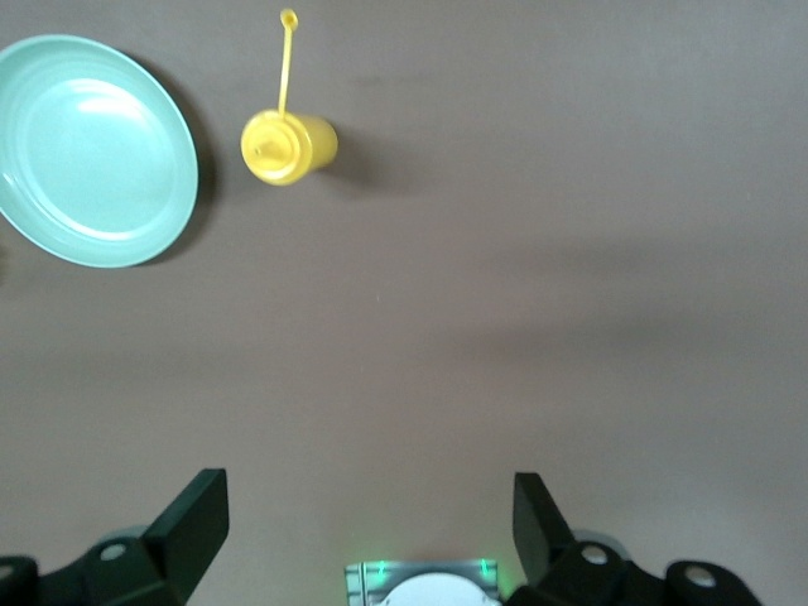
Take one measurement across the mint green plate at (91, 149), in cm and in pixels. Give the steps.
Actual size ≈ 19.7 cm
Edge pixels: (99, 43), (99, 267)
Size in the image = 267 − 43 = 224 px
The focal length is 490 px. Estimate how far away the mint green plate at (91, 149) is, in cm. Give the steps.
Distance = focal length × actual size / size in the image = 490 × 19.7 / 224 = 43.1 cm
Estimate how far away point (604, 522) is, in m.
0.613
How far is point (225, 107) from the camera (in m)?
0.446
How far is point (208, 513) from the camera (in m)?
0.136
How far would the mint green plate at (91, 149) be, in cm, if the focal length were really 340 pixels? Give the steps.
Distance = focal length × actual size / size in the image = 340 × 19.7 / 224 = 29.9 cm
